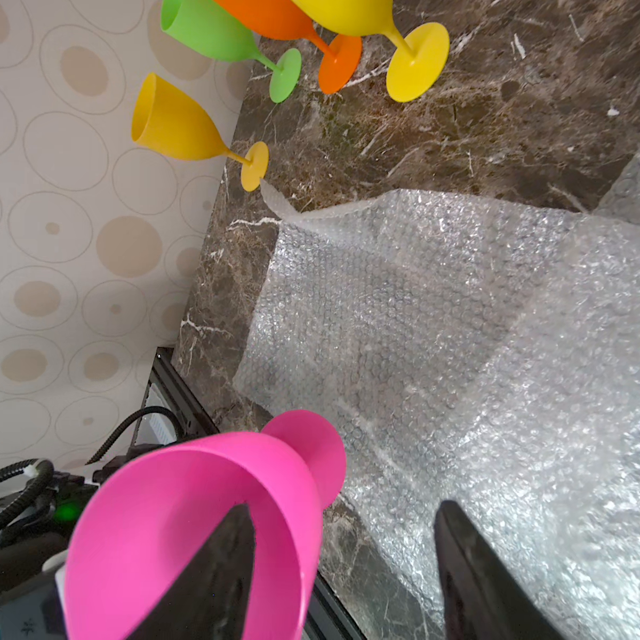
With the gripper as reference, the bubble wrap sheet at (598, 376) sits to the right.
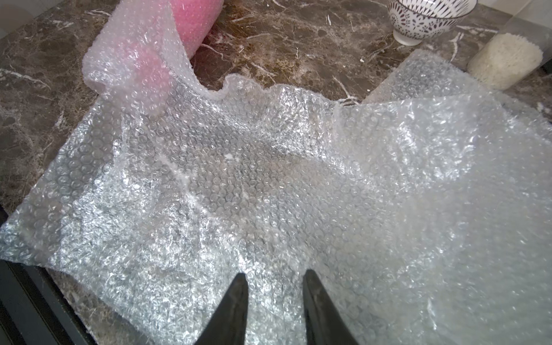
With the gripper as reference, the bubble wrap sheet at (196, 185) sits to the left.
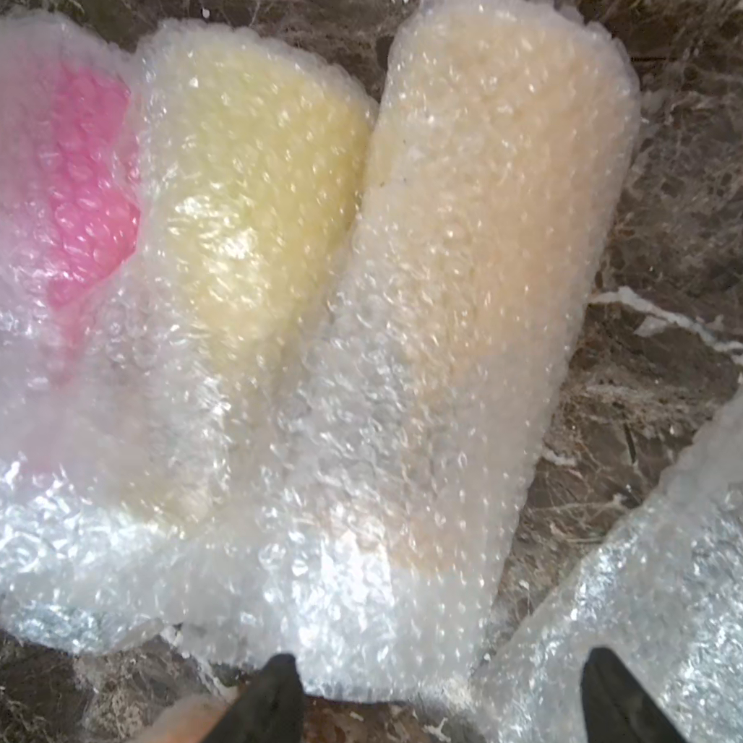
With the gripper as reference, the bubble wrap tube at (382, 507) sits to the left.
